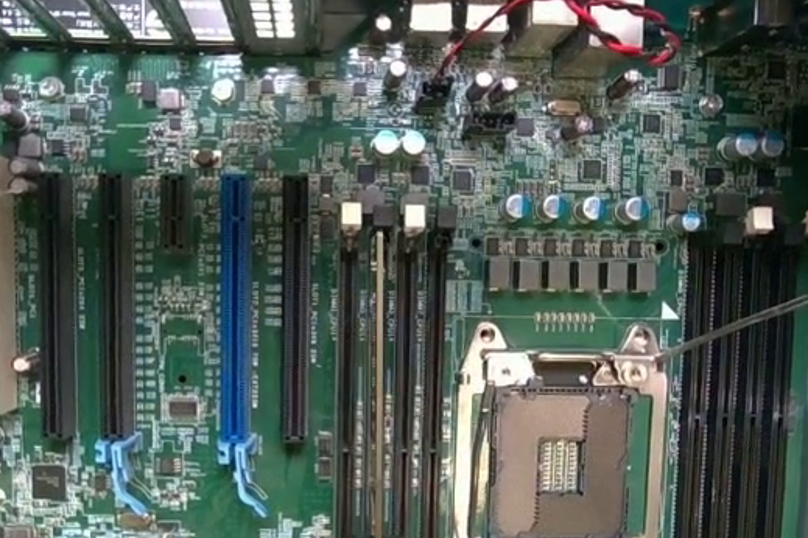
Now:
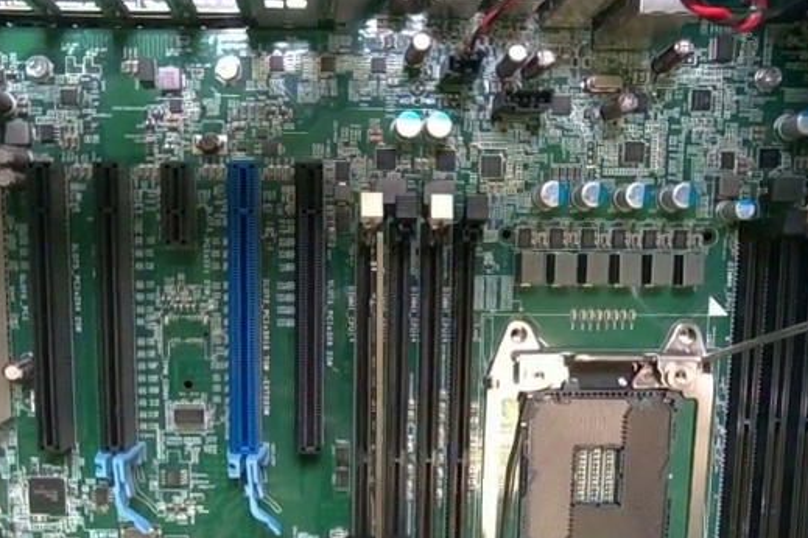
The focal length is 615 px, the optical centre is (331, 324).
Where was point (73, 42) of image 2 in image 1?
[83, 66]
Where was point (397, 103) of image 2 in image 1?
[377, 123]
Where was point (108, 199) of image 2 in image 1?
[112, 207]
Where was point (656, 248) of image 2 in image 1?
[612, 256]
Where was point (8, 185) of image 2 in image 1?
[21, 193]
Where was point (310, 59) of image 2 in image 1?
[298, 83]
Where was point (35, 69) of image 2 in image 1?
[47, 89]
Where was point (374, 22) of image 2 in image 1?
[356, 50]
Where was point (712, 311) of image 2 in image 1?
[664, 315]
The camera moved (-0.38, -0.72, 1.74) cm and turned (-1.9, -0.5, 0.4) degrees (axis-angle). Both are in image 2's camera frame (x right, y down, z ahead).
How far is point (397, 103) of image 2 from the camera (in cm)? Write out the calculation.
Match in image 1: (377, 123)
Lens distortion: small
Without the rotation = (377, 123) rotated by (1.9, 0.5, -0.4) degrees = (381, 100)
Parallax in x = 381 - 397 = -16 px
Pixels from centre = 381 - 331 = 50 px
Depth = (focal length * move right - pixels from centre * move ahead) / parallax = (615 * (-0.38) - 50 * 1.74) / (-16) = (-233.7 - 87) / (-16) = -320.7 / (-16) = 20.0 cm
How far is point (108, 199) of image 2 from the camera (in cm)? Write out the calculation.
Match in image 1: (112, 207)
Lens distortion: small
Without the rotation = (112, 207) rotated by (1.9, 0.5, -0.4) degrees = (116, 188)
Parallax in y = 188 - 199 = -11 px
Pixels from centre = 188 - 324 = -136 px
Depth = (focal length * move down - pixels from centre * move ahead) / parallax = (615 * (-0.72) - (-136) * 1.74) / (-11) = (-442.8 - (-236.64)) / (-11) = -206.16 / (-11) = 18.7 cm
